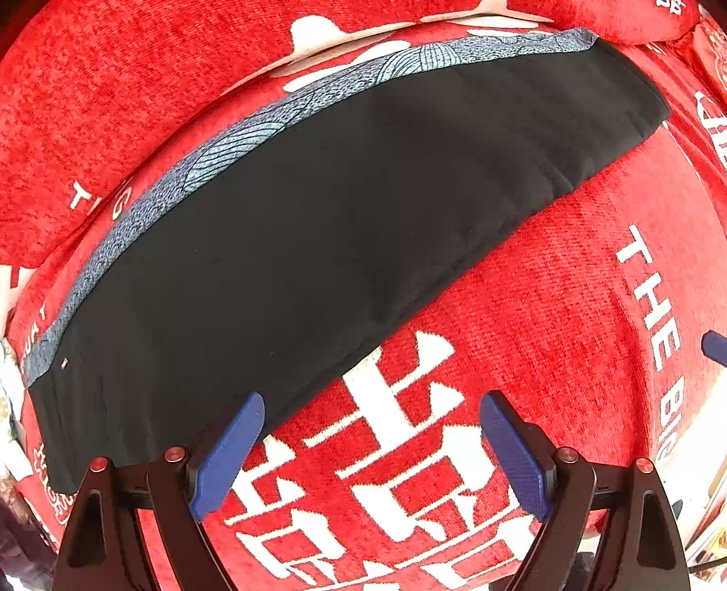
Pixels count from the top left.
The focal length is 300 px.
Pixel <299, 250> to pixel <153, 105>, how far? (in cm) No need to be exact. approximately 18cm
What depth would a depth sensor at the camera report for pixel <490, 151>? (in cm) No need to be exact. approximately 14cm
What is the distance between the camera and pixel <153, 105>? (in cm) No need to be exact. approximately 15cm
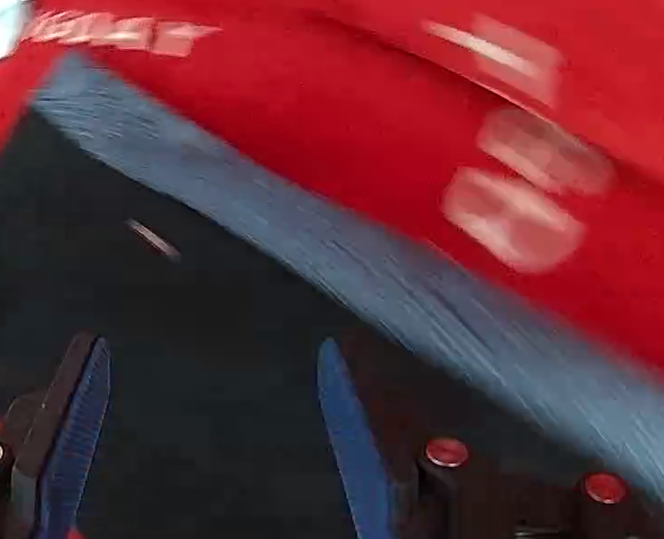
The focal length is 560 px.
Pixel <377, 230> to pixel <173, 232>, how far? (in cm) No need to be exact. approximately 10cm
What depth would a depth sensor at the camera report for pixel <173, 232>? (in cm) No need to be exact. approximately 25cm
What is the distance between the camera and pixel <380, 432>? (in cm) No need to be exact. approximately 9cm
